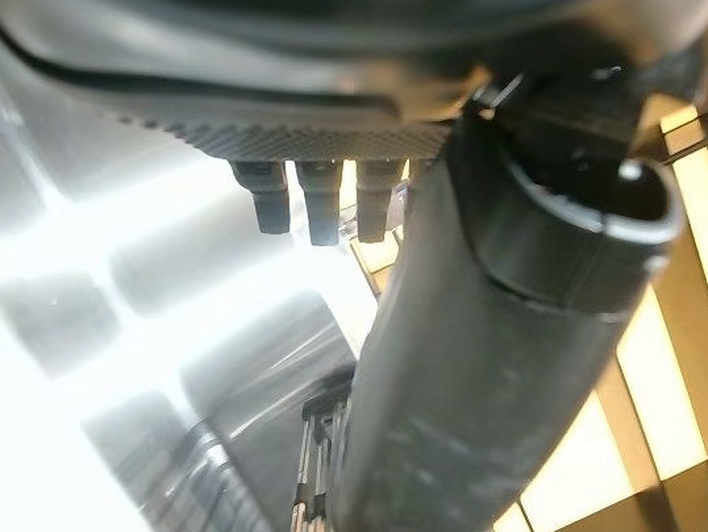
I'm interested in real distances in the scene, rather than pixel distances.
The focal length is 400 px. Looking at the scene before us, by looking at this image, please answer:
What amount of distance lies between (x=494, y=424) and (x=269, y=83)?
0.059m

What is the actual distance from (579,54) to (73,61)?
2.52 inches

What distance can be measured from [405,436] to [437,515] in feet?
0.060

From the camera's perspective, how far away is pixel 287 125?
69mm

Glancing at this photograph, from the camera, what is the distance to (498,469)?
6.3 centimetres

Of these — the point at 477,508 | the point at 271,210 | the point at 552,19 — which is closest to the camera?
the point at 552,19

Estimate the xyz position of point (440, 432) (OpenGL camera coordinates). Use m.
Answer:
(0.014, -0.027, -0.063)

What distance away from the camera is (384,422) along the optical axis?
69mm

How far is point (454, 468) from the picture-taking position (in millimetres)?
65

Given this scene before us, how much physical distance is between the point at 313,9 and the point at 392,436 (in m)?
0.064

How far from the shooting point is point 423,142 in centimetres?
7.6

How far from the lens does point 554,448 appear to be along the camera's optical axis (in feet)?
0.208

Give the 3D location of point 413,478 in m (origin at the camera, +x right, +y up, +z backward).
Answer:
(0.010, -0.037, -0.069)

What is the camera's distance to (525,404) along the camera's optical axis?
0.056 meters

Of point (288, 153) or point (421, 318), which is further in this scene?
point (288, 153)

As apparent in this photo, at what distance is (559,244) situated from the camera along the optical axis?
45mm

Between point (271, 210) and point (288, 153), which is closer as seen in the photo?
point (288, 153)

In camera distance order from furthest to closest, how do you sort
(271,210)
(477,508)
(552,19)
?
(271,210) > (477,508) > (552,19)

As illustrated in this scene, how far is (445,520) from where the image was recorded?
0.071 metres

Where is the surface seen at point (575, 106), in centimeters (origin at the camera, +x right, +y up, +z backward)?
(2.8, 2.0, -5.0)
